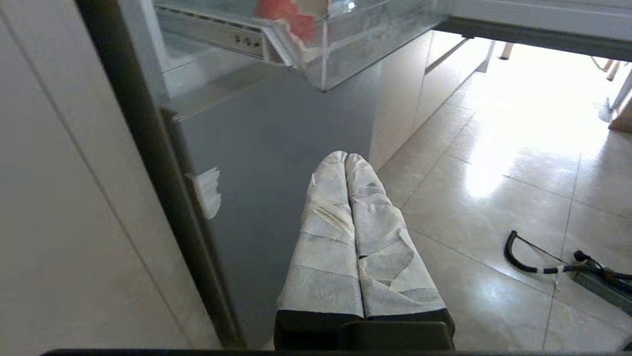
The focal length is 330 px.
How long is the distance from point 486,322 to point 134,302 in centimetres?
104.1

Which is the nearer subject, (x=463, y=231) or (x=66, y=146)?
(x=66, y=146)

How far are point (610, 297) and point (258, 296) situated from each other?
3.953ft

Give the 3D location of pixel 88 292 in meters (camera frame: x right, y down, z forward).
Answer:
(-0.381, 0.192, 0.536)

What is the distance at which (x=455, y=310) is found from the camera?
3.574 ft

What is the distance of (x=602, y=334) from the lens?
3.342 feet

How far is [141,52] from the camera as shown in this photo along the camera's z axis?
1.407ft

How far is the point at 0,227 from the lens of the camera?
39.9 cm

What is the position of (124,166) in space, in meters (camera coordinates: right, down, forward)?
(-0.296, -0.018, 0.500)

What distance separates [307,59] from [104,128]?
11.90 inches

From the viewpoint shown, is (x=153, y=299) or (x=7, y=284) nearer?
(x=7, y=284)

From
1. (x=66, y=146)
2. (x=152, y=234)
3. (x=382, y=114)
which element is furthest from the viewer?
(x=382, y=114)

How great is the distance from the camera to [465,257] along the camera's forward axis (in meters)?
1.253

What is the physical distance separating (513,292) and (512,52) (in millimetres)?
2363

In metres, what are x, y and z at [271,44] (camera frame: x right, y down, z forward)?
(-0.051, -0.154, 0.377)

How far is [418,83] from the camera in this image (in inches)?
59.41

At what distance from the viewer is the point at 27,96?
0.366 metres

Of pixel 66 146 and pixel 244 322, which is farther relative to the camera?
pixel 244 322

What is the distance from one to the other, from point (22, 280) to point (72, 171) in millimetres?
169

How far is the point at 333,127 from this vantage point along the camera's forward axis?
803mm

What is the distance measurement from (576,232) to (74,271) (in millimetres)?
1680

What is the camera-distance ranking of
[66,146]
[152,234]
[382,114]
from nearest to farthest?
[66,146], [152,234], [382,114]

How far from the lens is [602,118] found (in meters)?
2.025
